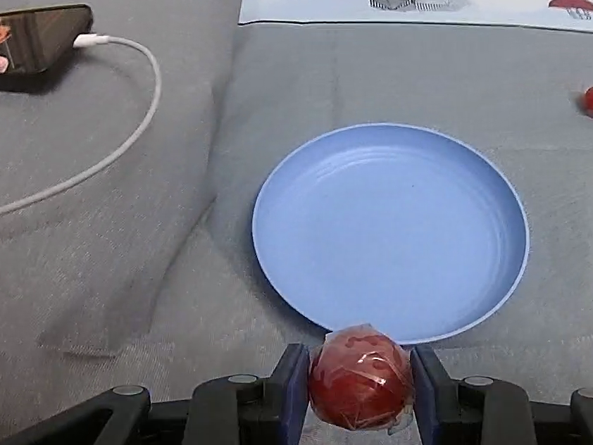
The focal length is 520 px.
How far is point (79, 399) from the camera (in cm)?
20.9
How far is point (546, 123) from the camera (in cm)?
48.6
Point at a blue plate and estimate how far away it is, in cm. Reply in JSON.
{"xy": [391, 227], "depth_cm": 39.7}
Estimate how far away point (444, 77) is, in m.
0.523
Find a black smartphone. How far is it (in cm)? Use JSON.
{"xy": [16, 50], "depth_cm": 26.4}
